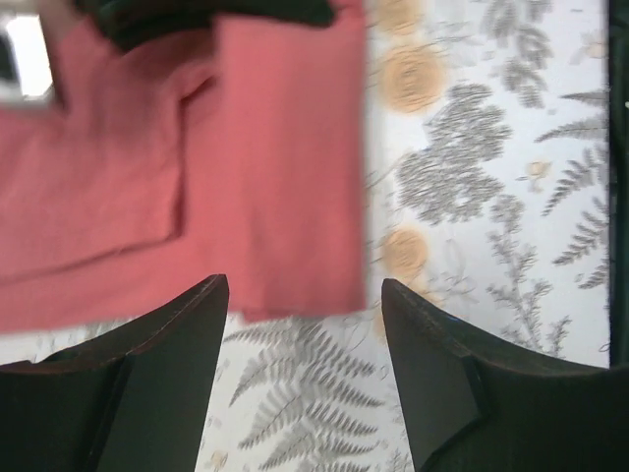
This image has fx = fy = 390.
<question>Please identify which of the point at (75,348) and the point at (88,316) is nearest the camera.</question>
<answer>the point at (75,348)</answer>
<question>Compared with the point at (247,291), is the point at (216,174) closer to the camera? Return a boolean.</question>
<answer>false</answer>
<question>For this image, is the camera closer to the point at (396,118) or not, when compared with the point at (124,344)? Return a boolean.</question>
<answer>false</answer>
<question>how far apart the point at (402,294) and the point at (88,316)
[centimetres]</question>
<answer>about 23.8 cm</answer>
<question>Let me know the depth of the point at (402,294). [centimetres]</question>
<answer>about 12.2 cm</answer>
